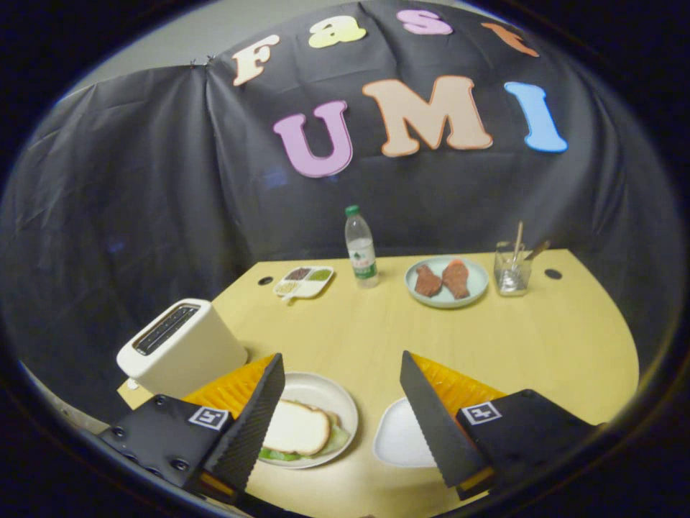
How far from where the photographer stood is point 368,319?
1.603ft

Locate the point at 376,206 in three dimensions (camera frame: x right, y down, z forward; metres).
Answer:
(0.100, -0.193, 0.739)

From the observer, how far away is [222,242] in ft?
2.975

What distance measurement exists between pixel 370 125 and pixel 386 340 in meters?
0.655

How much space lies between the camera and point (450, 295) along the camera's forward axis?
1.633 feet

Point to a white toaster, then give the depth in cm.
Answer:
[181, 349], 26.8 cm

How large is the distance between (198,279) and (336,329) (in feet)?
2.288

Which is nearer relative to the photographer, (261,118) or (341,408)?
(341,408)

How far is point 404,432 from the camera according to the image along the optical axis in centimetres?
23.0

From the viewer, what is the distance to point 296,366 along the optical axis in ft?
1.243

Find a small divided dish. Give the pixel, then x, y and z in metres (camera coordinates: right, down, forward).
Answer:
(305,280), at (-0.116, 0.072, 0.675)

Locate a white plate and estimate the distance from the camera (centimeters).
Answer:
(339,399), 29.0 centimeters

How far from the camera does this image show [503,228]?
0.613 m

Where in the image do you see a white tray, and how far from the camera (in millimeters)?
[400,435], 226 millimeters

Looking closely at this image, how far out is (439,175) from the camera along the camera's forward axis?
610 mm

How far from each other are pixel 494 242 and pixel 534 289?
0.861ft

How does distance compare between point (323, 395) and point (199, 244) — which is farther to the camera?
point (199, 244)

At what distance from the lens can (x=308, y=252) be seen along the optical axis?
3.040ft

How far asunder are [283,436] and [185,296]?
2.660 ft

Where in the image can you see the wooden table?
(526,345)

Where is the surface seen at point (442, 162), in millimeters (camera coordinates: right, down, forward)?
(278, -321, 583)

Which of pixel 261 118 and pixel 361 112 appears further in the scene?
pixel 261 118

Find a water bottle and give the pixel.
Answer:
(361, 248)
